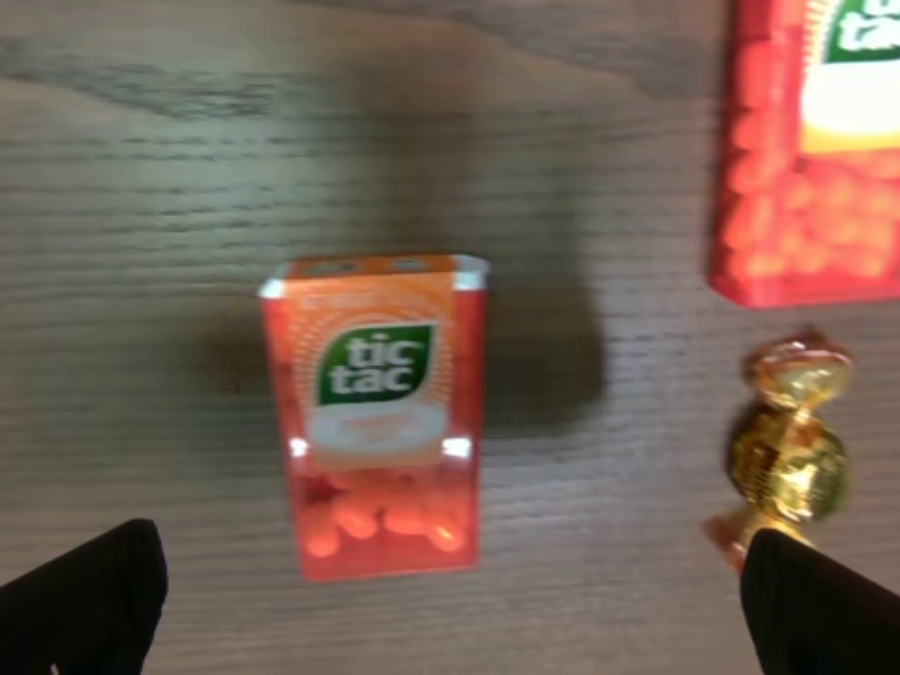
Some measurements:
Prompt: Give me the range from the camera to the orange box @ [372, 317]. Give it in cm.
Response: 10.6 centimetres.

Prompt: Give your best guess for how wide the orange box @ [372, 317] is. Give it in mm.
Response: 38 millimetres.

